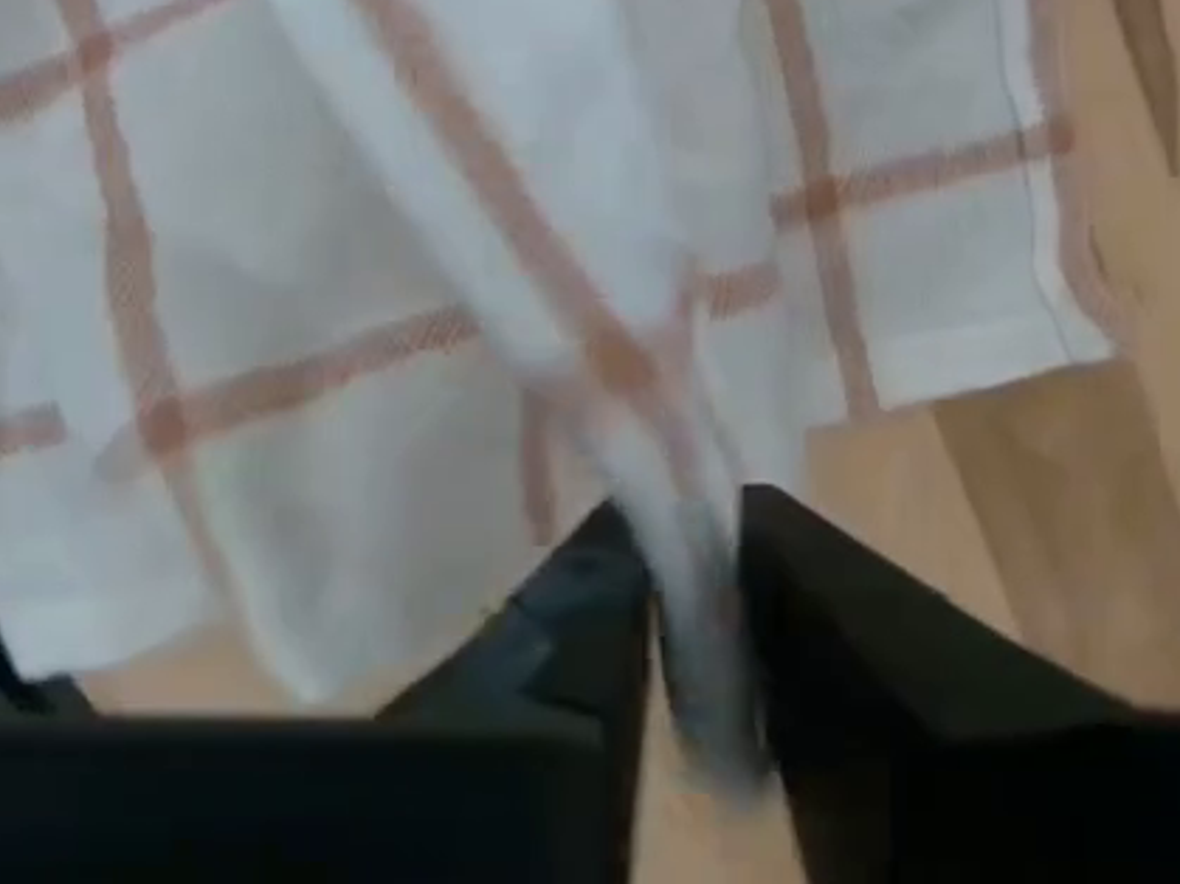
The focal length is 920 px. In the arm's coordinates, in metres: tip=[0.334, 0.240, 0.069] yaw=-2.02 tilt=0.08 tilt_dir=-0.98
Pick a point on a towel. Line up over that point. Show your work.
Towel: pixel (663, 480)
Spot straight below the gripper: (698, 532)
Offset right in the image ≈ -0.005 m
Offset up in the image ≈ 0.011 m
Image right, in the arm's axes = (cos(yaw), sin(yaw)) = (cos(-2.02), sin(-2.02)) = (-0.434, -0.901)
Image up, in the arm's axes = (-sin(yaw), cos(yaw)) = (0.901, -0.434)
Move = offset right × image right + offset up × image up = -0.005 × (-0.434, -0.901) + 0.011 × (0.901, -0.434) = (0.012, 0.000) m
Goal = tip + move = (0.334, 0.240) + (0.012, 0.000) = (0.346, 0.240) m
Distance to move = √(0.012² + 0.000²) = 0.012 m
Lined up to begin with (within 0.02 m)? 0.012 < 0.02, so yes
